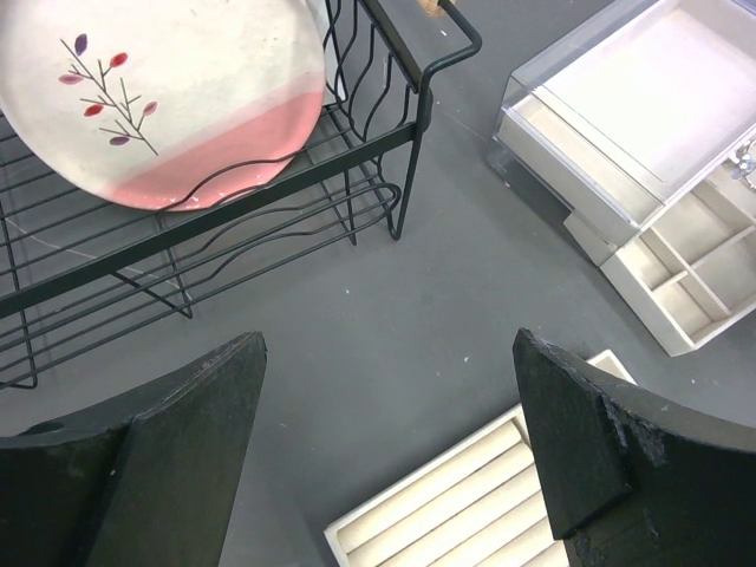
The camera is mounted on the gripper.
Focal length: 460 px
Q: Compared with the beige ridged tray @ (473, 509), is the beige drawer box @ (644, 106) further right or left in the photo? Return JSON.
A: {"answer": "right"}
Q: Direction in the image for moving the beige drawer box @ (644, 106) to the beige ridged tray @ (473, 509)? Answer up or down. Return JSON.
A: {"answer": "down"}
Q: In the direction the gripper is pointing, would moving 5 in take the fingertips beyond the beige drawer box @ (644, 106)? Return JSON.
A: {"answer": false}
